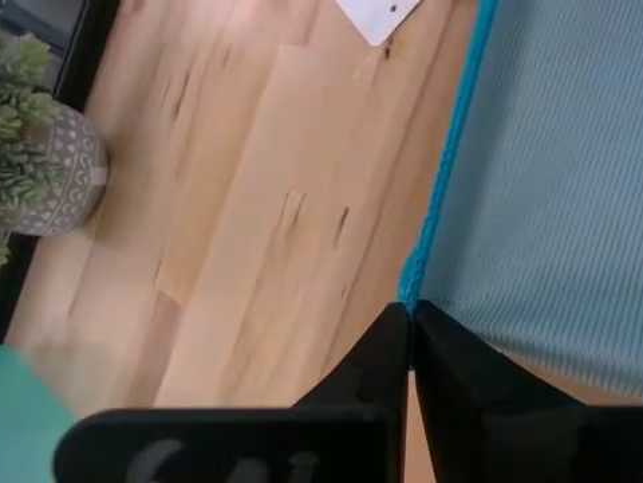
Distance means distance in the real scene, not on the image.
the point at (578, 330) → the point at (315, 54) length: 171 millimeters
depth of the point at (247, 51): 252 millimeters
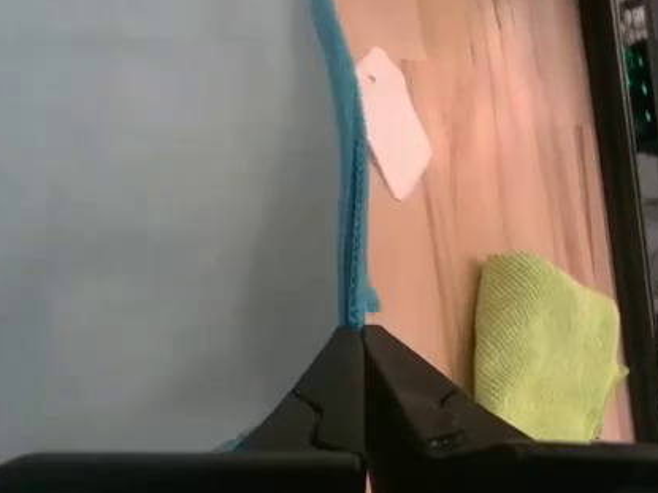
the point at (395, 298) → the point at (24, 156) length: 126 millimeters
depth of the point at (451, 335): 211 millimeters
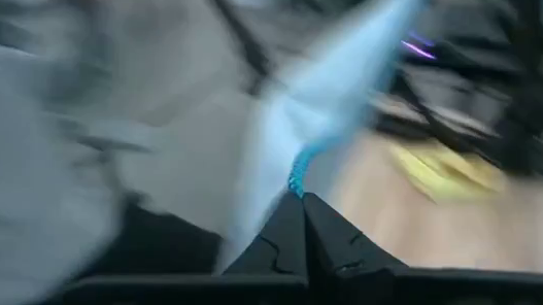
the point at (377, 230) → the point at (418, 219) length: 79 millimeters
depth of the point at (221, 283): 35 millimeters
